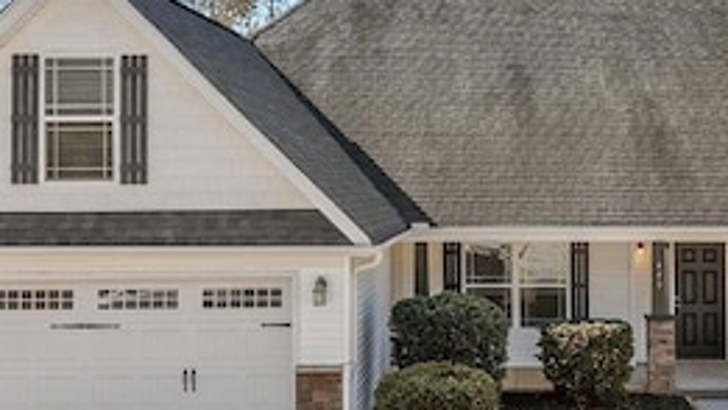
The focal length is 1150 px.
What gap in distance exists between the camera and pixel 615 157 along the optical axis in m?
17.5

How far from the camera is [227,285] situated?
13.1 m

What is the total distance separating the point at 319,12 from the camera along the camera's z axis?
2088 centimetres

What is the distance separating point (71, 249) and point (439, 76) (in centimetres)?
832

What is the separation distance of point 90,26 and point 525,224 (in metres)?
6.70

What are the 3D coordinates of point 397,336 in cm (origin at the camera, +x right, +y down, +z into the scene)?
(44, 166, 1464)

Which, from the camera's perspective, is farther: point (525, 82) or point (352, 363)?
point (525, 82)

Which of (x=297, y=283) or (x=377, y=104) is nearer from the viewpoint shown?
(x=297, y=283)

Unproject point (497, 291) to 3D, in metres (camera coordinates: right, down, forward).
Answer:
(2.12, 1.36, 18.01)

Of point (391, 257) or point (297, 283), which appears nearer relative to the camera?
point (297, 283)

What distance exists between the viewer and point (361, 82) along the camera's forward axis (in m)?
19.4

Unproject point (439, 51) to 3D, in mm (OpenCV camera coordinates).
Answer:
(1320, -2673, 19915)

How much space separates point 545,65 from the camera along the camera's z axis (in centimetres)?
1941

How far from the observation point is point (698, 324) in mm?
18684

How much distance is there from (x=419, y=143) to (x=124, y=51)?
6187 millimetres

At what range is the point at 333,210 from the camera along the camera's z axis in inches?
503

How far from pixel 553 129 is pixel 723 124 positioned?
275cm

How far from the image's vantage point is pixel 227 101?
1289 centimetres

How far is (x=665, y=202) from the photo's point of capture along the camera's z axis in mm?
16648

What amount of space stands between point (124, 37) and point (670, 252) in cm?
945

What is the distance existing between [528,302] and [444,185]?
7.74 ft
